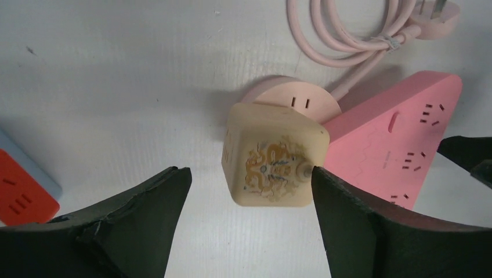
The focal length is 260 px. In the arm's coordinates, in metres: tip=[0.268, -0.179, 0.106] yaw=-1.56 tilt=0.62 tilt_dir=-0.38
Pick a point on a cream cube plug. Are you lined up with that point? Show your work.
Cream cube plug: pixel (272, 155)
Spot straight below the gripper: (243, 172)
Gap right in the image: about 0.018 m
Gap up in the image: about 0.009 m
Image right, in the arm's axes = (cos(yaw), sin(yaw)) = (cos(-1.56), sin(-1.56)) = (0.011, -1.000)
Image up, in the arm's axes = (-sin(yaw), cos(yaw)) = (1.000, 0.011)
Move = gap right * image right + gap up * image up = 0.018 * (0.011, -1.000) + 0.009 * (1.000, 0.011) = (0.009, -0.018) m
New position = tip + move = (0.268, -0.179) + (0.009, -0.018) = (0.277, -0.197) m
Length of the move = sqrt(0.009^2 + (-0.018)^2) = 0.02012 m
Lined up (within 0.02 m)? 0.02012 >= 0.02, so no
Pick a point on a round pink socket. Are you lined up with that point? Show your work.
Round pink socket: pixel (296, 98)
Spot straight below the gripper: (243, 172)
Gap right in the image: about 0.061 m
Gap up in the image: about 0.032 m
Image right, in the arm's axes = (cos(yaw), sin(yaw)) = (cos(-1.56), sin(-1.56)) = (0.011, -1.000)
Image up, in the arm's axes = (-sin(yaw), cos(yaw)) = (1.000, 0.011)
Move = gap right * image right + gap up * image up = 0.061 * (0.011, -1.000) + 0.032 * (1.000, 0.011) = (0.033, -0.061) m
New position = tip + move = (0.268, -0.179) + (0.033, -0.061) = (0.301, -0.240) m
Length of the move = sqrt(0.033^2 + (-0.061)^2) = 0.069 m
Lined up (within 0.02 m)? 0.069 >= 0.02, so no
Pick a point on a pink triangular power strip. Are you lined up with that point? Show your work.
Pink triangular power strip: pixel (401, 145)
Spot straight below the gripper: (243, 172)
Gap right in the image: about 0.145 m
Gap up in the image: about -0.005 m (measured in the arm's xy plane; from this camera angle, the point appears above the landing spot)
Image right, in the arm's axes = (cos(yaw), sin(yaw)) = (cos(-1.56), sin(-1.56)) = (0.011, -1.000)
Image up, in the arm's axes = (-sin(yaw), cos(yaw)) = (1.000, 0.011)
Move = gap right * image right + gap up * image up = 0.145 * (0.011, -1.000) + (-0.005) * (1.000, 0.011) = (-0.003, -0.145) m
New position = tip + move = (0.268, -0.179) + (-0.003, -0.145) = (0.265, -0.324) m
Length of the move = sqrt((-0.003)^2 + (-0.145)^2) = 0.145 m
Lined up (within 0.02 m)? 0.145 >= 0.02, so no
